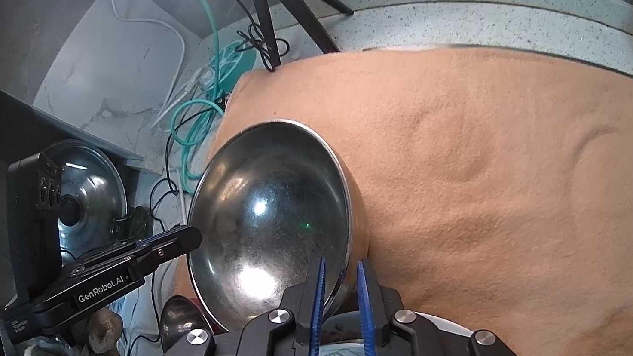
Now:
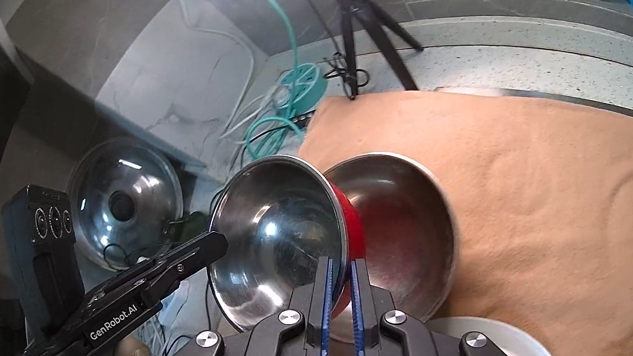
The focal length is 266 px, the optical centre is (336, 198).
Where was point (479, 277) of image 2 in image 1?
[407, 259]
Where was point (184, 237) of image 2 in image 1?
[131, 234]
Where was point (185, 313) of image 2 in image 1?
[139, 314]
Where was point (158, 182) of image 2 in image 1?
[102, 182]
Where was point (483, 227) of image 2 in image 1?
[408, 199]
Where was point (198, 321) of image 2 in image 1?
[152, 322]
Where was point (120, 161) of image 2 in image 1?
[66, 165]
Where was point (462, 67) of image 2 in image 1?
[393, 26]
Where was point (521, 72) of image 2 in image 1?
[460, 26]
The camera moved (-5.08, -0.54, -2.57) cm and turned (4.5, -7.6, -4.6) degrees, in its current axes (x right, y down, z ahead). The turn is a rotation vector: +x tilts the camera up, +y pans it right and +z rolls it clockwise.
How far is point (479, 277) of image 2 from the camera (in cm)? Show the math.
Same point in image 1: (407, 259)
Lens distortion: too large to triangulate
Depth by eye ≈ 19.0 cm
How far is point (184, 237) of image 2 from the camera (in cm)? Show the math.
Same point in image 1: (131, 234)
Lens distortion: too large to triangulate
Depth by eye ≈ 51.0 cm
